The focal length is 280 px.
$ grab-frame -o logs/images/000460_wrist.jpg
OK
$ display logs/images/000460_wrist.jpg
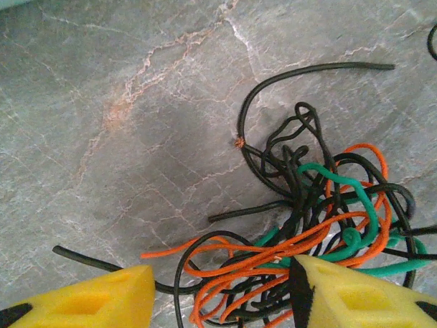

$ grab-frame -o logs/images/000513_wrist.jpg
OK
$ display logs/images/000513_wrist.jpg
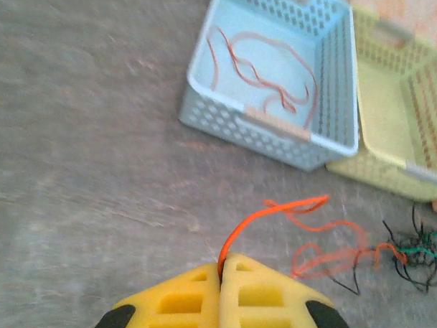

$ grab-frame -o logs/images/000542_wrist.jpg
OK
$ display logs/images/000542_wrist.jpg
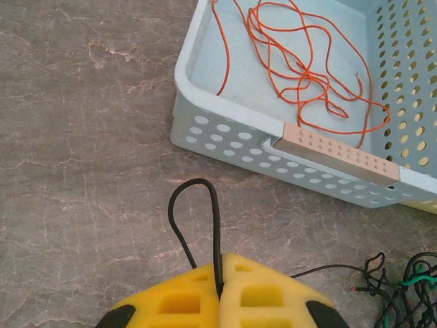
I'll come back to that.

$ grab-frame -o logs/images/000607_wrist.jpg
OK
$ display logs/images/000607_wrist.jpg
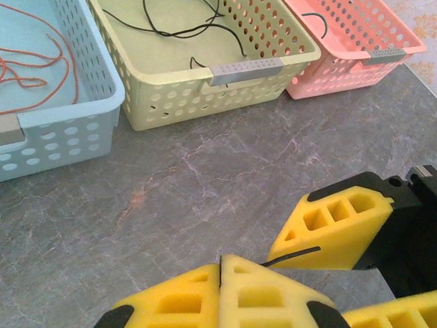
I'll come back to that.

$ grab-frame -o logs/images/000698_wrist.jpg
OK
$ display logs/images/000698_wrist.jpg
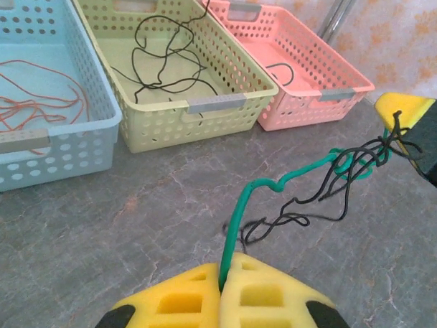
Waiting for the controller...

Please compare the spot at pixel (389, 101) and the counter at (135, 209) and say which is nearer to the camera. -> The spot at pixel (389, 101).
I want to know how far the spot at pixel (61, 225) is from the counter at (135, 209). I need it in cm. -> 7.1 centimetres.
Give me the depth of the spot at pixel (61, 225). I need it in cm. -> 26.8 centimetres.
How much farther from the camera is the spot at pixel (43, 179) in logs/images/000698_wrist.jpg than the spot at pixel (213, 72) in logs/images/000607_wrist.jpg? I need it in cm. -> 5.0 centimetres.
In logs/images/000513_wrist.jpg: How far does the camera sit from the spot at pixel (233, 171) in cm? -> 35.2 centimetres.
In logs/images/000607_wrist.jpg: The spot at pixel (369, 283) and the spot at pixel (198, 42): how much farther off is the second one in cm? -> 9.3 centimetres.
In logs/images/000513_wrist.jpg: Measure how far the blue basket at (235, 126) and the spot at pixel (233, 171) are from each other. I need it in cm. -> 6.0 centimetres.
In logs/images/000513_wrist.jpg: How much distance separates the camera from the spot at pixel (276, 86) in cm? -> 43.2 centimetres.
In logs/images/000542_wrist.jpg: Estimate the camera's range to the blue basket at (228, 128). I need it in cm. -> 16.8 centimetres.
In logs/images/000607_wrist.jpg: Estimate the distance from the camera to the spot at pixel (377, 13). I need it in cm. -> 43.5 centimetres.
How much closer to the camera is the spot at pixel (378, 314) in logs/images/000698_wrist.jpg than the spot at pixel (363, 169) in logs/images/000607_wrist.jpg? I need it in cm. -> 5.7 centimetres.
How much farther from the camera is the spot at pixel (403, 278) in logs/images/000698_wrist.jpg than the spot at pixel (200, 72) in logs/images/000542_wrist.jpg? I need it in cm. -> 8.5 centimetres.
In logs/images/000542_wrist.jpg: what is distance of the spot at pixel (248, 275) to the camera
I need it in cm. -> 7.0 centimetres.
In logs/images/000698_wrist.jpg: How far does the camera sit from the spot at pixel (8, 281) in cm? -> 22.8 centimetres.
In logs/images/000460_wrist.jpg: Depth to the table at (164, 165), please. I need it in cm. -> 12.4 centimetres.
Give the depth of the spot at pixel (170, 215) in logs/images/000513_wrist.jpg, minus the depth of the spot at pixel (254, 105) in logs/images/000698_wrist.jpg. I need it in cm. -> -8.1 centimetres.
